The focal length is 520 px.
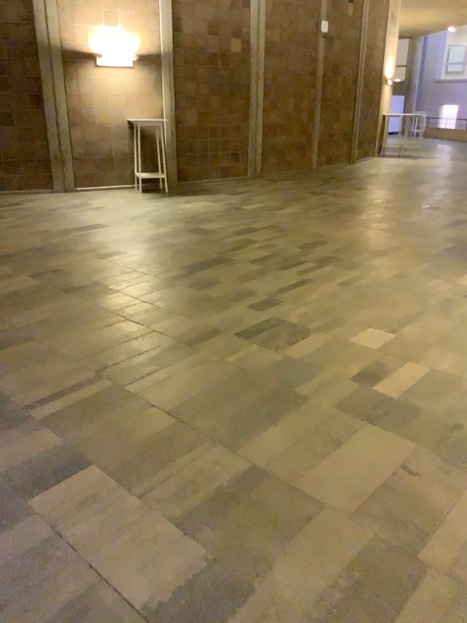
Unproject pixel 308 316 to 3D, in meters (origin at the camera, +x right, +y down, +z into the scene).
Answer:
(0.54, 0.08, 3.69)

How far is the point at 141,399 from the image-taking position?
267 centimetres

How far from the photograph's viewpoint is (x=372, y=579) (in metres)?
1.65

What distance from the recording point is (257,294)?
412 centimetres

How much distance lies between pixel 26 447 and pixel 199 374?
0.99 meters

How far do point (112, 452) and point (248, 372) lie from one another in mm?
960

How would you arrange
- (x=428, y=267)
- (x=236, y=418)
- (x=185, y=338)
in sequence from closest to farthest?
1. (x=236, y=418)
2. (x=185, y=338)
3. (x=428, y=267)

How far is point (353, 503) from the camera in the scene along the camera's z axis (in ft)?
6.44

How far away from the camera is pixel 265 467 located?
85.2 inches

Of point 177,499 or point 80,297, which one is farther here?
point 80,297

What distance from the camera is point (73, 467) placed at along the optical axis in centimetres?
216

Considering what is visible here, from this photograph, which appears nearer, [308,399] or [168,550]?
[168,550]

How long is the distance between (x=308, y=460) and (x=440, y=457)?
56 centimetres

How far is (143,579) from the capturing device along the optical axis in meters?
1.65

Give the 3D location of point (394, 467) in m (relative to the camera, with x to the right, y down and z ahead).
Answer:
(0.67, 0.68, 2.16)

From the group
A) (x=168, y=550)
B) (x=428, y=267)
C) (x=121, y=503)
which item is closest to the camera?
(x=168, y=550)

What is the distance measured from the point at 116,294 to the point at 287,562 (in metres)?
2.79

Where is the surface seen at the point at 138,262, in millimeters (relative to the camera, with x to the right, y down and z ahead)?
(-890, -396, 4906)

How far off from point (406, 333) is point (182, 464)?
1919mm

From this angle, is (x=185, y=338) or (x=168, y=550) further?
(x=185, y=338)

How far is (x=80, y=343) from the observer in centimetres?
328

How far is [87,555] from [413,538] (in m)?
1.12

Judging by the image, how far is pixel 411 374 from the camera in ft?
9.53
